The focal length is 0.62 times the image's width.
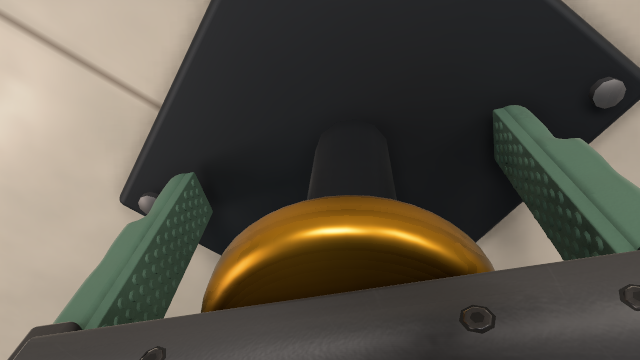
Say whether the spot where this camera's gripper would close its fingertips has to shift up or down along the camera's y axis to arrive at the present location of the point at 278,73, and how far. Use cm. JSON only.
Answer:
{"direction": "up", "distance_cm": 3.2}

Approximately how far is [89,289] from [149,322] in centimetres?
4.6

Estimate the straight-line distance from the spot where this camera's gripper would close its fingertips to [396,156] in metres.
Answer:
0.022

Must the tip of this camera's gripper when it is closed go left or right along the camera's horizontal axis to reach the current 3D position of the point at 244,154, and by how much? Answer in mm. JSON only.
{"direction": "left", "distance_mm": 37}

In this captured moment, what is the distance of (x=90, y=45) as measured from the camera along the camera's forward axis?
0.487 feet

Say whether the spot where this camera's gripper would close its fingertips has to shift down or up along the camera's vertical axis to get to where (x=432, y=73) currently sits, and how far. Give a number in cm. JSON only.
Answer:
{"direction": "up", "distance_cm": 3.1}

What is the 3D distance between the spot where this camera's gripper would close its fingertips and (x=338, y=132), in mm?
17

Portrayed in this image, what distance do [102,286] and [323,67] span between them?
94 mm

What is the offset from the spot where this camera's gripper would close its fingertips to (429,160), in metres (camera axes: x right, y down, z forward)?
(0.034, -0.002, 0.001)

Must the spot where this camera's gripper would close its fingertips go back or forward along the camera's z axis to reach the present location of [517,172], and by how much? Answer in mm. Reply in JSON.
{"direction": "back", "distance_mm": 30}

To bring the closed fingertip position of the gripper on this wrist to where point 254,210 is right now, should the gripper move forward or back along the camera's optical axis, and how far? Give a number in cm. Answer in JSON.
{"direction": "forward", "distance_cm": 1.9}

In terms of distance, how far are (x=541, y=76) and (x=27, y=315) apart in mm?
282

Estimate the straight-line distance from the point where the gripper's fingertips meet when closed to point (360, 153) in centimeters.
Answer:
2.9

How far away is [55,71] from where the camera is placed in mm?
155

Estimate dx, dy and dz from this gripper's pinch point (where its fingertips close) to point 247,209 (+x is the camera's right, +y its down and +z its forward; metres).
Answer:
(-0.038, 0.018, 0.019)

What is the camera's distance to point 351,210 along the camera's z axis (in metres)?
0.068

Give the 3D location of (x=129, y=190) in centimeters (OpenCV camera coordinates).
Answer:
(-8.1, 0.4, 17.1)

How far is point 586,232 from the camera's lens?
0.086 meters

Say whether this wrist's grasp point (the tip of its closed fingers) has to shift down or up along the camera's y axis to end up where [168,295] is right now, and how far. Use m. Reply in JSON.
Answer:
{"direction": "down", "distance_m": 0.041}

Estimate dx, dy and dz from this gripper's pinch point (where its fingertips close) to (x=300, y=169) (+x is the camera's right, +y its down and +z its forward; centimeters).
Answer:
(-1.5, 0.1, 0.7)
